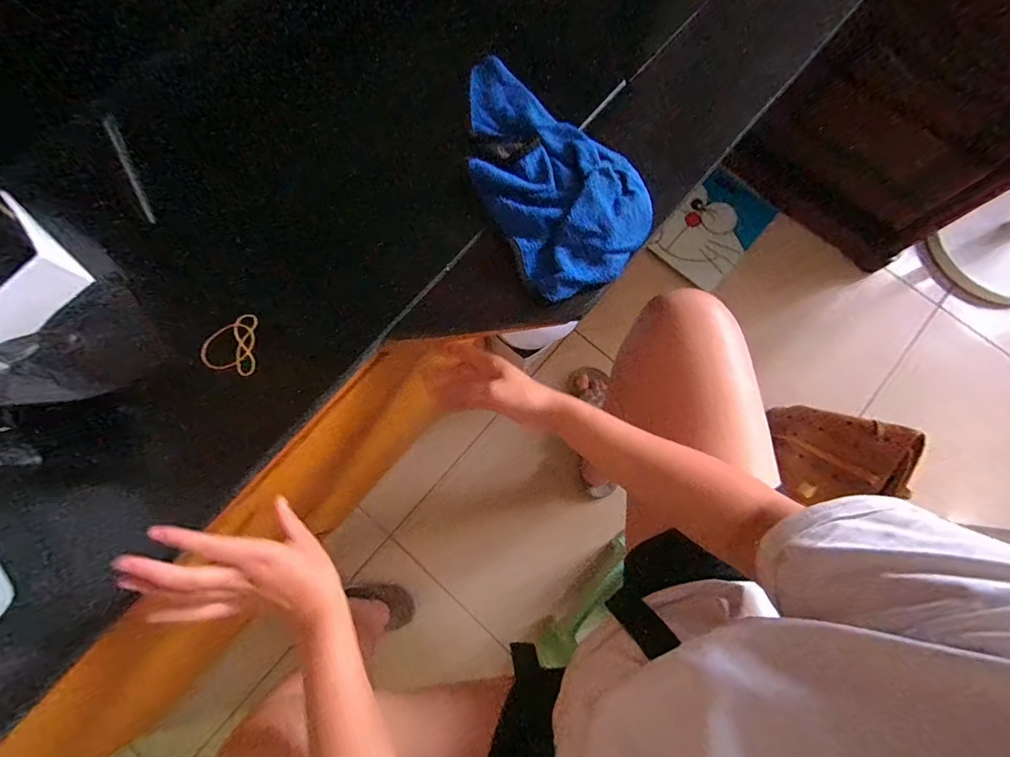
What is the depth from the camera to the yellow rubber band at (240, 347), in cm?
42.1
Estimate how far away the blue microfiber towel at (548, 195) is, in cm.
44.3
